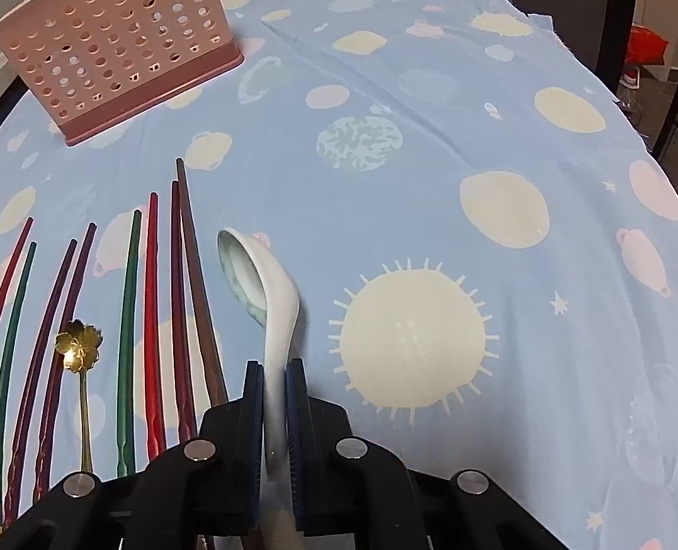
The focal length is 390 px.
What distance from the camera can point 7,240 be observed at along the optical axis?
230mm

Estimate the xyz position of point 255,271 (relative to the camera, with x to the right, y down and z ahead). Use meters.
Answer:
(-0.034, -0.001, 0.155)

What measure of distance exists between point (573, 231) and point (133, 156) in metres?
0.290

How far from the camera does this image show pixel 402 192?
0.649ft

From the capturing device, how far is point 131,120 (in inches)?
10.96

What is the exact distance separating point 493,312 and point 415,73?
7.38 inches

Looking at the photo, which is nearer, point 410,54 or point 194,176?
point 194,176

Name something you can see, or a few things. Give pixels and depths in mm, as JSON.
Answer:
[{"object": "basket", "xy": [114, 44], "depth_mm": 233}, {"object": "cloth", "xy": [461, 108], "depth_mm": 229}, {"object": "white ceramic spoon", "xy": [256, 283], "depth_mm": 156}]

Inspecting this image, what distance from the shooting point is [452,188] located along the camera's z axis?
0.642 feet

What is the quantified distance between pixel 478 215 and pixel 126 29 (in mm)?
286

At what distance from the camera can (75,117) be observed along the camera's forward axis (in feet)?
0.878

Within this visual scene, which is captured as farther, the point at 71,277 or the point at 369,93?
the point at 369,93

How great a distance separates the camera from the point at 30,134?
318 millimetres

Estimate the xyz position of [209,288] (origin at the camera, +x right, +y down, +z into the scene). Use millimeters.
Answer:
(-63, 7, 182)

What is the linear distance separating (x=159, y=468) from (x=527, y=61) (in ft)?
1.130

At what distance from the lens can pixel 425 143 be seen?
21.5 centimetres

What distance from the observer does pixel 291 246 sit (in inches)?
7.43
